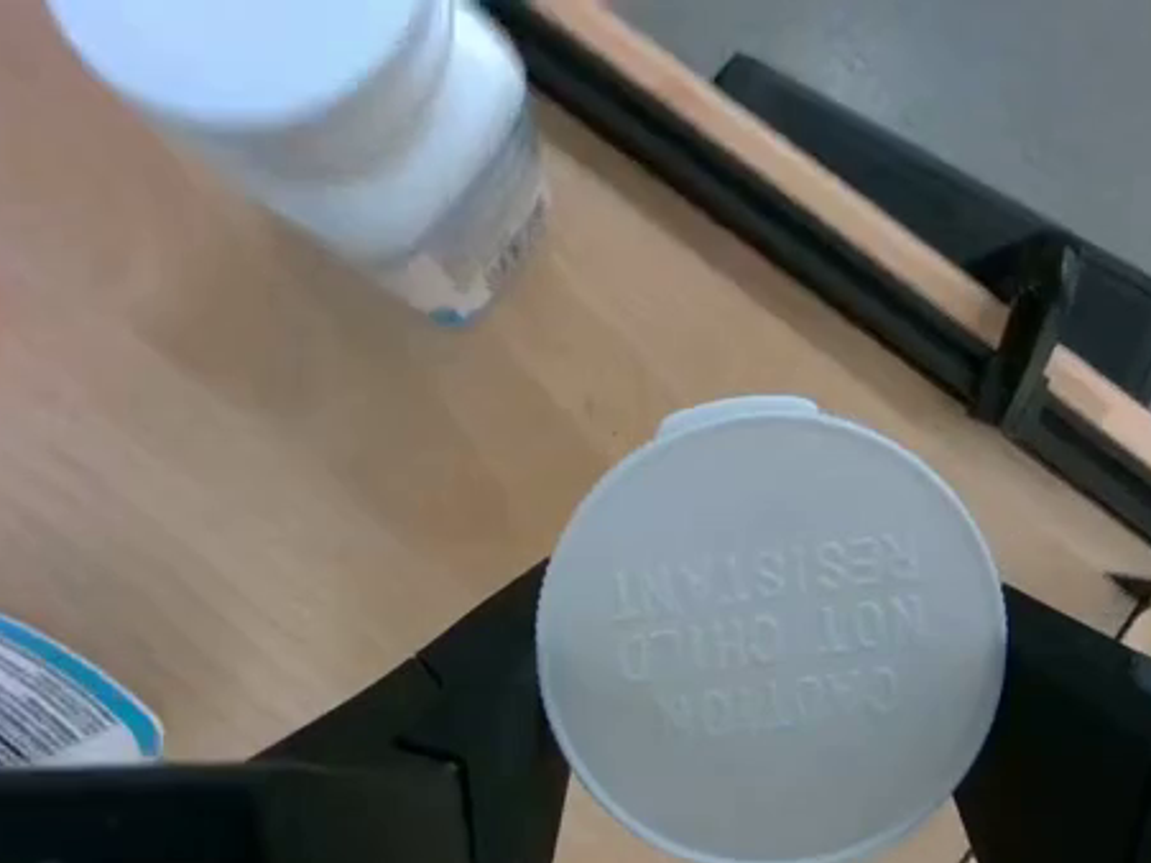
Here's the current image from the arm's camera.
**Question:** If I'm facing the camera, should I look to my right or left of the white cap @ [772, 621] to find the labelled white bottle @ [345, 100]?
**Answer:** right

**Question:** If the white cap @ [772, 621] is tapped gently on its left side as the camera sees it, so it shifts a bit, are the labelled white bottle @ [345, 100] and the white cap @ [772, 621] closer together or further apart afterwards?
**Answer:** further apart

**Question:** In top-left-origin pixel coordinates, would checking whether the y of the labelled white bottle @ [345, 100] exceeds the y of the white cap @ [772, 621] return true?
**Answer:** no

